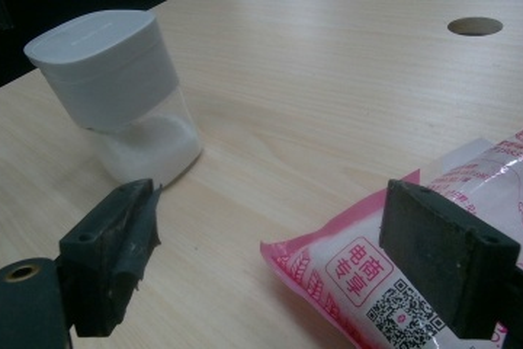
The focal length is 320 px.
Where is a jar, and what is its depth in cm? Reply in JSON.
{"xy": [121, 93], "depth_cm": 19.5}
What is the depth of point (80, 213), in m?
0.258
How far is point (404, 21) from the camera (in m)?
0.381
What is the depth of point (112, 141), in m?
0.221
